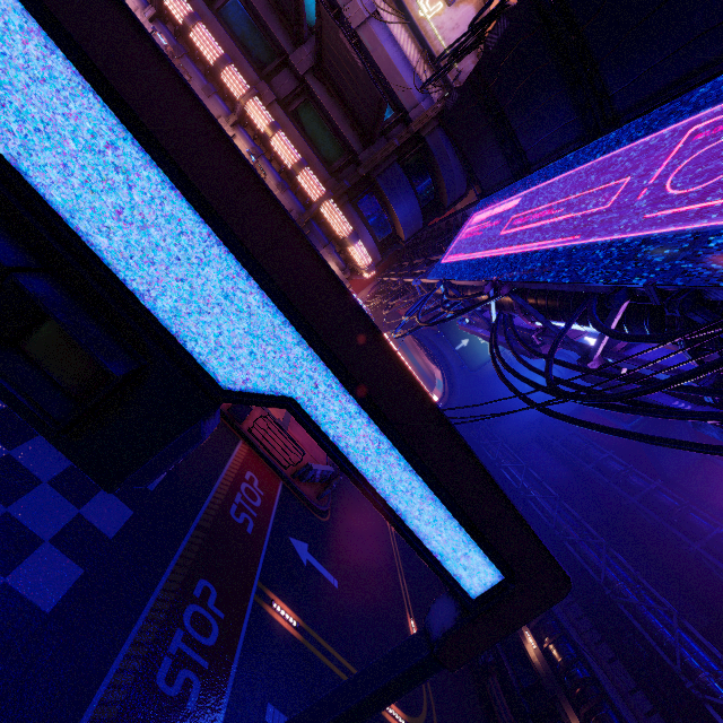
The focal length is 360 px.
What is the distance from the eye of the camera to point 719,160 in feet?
17.5

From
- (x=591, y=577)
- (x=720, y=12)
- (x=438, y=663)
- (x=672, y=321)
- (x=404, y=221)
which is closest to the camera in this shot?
(x=438, y=663)

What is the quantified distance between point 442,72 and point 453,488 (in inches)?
554

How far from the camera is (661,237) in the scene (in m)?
5.47

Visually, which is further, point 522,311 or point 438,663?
point 522,311

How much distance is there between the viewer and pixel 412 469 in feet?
6.78

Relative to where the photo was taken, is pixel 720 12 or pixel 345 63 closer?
pixel 720 12

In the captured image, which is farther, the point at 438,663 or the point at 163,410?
the point at 438,663

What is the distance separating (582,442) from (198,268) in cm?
4216

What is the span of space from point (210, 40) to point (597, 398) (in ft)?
64.9

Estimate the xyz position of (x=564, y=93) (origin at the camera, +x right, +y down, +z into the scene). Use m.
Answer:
(5.83, -7.71, 10.39)

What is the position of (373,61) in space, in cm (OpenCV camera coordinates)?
(54, -1378, 1661)

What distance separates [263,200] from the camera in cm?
165

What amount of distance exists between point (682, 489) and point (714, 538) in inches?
637

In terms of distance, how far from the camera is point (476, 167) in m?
17.1

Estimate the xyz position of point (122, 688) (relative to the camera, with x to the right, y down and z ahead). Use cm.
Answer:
(-425, 582, 643)

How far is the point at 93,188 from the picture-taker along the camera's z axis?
1.63 metres

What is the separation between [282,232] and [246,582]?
1168cm

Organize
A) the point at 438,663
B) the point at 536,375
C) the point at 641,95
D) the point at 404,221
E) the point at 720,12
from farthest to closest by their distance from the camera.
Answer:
the point at 536,375, the point at 404,221, the point at 641,95, the point at 720,12, the point at 438,663

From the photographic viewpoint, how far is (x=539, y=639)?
2519 cm

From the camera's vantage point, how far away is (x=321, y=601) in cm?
1288

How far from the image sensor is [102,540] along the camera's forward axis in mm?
7828

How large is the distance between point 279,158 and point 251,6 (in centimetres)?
636
